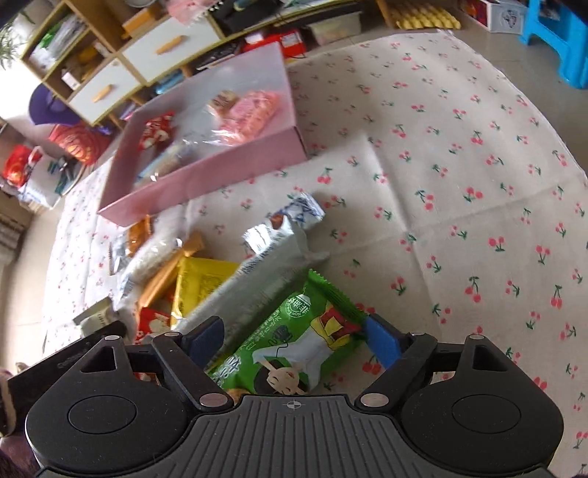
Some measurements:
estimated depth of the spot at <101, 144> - 116 cm
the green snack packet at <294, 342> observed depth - 14 cm
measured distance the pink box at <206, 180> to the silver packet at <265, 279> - 14 cm
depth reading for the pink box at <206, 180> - 25 cm
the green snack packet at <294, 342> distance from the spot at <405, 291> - 9 cm
